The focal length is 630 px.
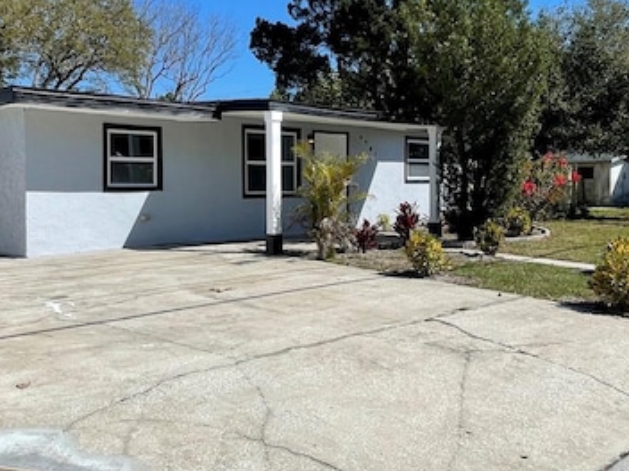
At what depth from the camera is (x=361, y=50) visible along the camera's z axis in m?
17.2

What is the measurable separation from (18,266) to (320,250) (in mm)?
4619

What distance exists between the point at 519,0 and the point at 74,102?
9.59 meters

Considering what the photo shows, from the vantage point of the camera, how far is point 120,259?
10.2 m

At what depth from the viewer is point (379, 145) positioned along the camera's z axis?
50.1 ft

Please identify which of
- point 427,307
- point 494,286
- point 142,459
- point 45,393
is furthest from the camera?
point 494,286

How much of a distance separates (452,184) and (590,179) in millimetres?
18230

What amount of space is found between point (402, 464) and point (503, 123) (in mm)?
10542

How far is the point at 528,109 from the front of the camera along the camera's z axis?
1245cm

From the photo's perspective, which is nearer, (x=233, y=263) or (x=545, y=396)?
(x=545, y=396)

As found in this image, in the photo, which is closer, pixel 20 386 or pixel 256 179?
pixel 20 386

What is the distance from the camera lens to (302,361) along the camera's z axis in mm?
4809

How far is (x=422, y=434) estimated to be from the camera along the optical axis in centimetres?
354

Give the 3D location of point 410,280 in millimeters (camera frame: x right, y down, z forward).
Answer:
(1294, 606, 8565)

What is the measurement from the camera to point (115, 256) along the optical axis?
1058 cm

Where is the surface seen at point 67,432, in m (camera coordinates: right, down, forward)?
(-1.32, 1.05, 3.45)

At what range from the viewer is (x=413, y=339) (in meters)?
5.50

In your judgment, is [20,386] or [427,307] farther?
[427,307]

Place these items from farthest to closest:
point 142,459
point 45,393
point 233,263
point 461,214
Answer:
point 461,214 → point 233,263 → point 45,393 → point 142,459

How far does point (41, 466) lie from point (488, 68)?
1102 cm

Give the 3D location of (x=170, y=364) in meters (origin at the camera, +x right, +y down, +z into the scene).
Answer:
(-1.04, 0.93, 4.67)

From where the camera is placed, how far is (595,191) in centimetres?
2927

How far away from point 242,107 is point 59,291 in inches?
195
